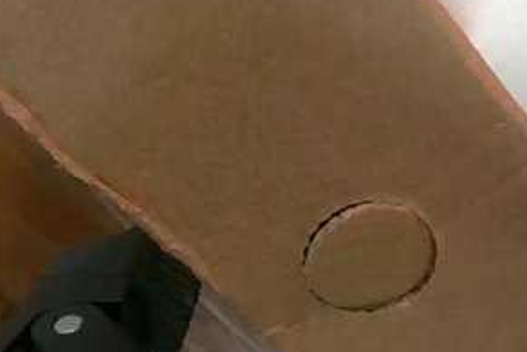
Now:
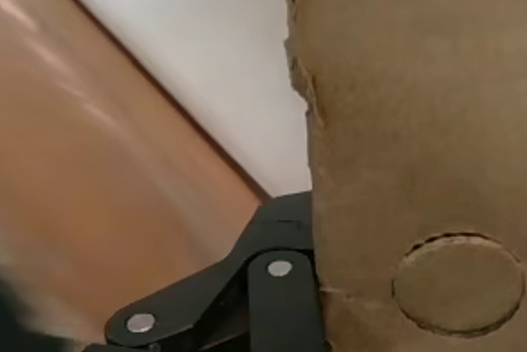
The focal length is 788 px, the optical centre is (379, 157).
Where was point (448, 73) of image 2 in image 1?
moved
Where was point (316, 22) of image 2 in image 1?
moved
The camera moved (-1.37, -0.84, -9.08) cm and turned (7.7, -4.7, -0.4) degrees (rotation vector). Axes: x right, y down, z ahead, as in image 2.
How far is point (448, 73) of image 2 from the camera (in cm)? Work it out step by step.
In image 1: it moved, so can't triangulate
Depth by eye ≈ 10.9 cm
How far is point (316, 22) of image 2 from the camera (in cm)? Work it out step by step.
In image 1: it moved, so can't triangulate
Depth by eye ≈ 10.7 cm
